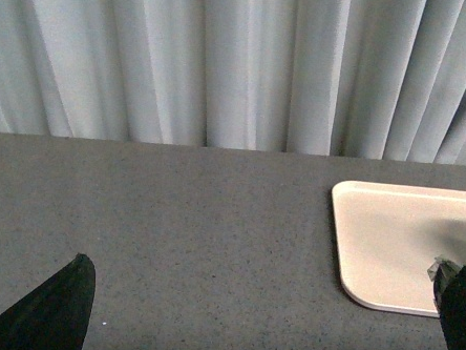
Relative to where the hand is now, is the plate near (392, 241) left or right?
Right.
